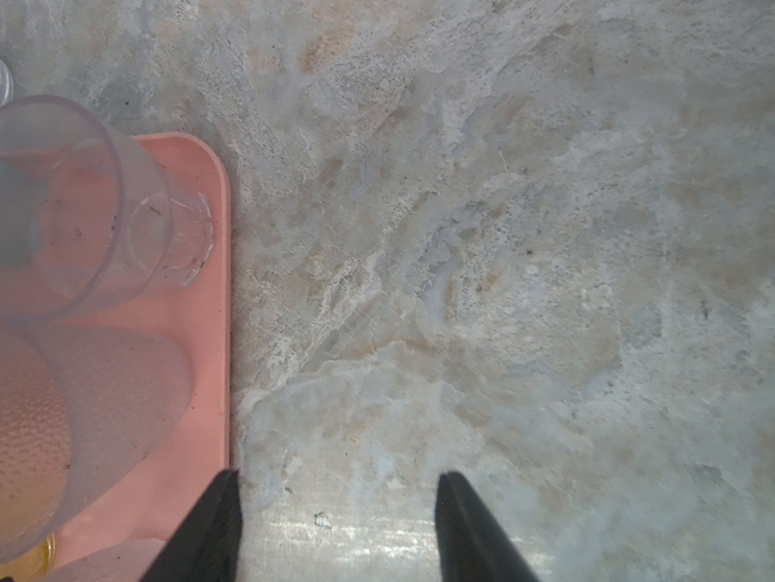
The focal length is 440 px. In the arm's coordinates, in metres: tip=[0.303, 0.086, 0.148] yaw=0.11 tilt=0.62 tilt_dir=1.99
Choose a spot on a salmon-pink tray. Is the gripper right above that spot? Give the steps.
Salmon-pink tray: at (143, 509)
Spot straight below the gripper: (390, 381)
Gap right in the image ≈ -0.139 m
Gap up in the image ≈ -0.069 m
Image right, in the arm's axes = (cos(yaw), sin(yaw)) = (cos(0.11), sin(0.11)) = (0.994, 0.110)
Image up, in the arm's axes = (-sin(yaw), cos(yaw)) = (-0.110, 0.994)
Move = gap right × image right + gap up × image up = -0.139 × (0.994, 0.110) + (-0.069) × (-0.110, 0.994) = (-0.131, -0.084) m
Goal = tip + move = (0.303, 0.086) + (-0.131, -0.084) = (0.172, 0.002) m
Length of the move = √((-0.131)² + (-0.084)²) = 0.156 m
Lined up (within 0.02 m)? 0.156 ≥ 0.02, so no
